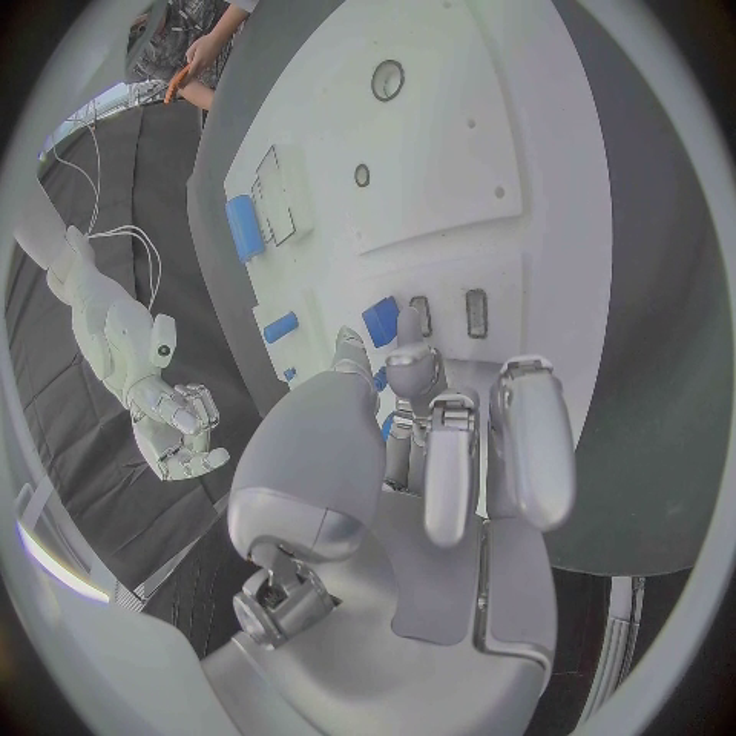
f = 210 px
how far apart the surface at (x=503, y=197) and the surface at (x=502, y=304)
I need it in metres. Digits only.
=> 0.04
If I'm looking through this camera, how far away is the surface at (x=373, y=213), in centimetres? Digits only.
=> 12
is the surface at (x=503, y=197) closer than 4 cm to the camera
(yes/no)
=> no
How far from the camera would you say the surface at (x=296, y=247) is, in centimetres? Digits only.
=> 19
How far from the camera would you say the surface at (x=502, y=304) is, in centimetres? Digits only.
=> 10
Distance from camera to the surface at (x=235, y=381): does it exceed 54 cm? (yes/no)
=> yes
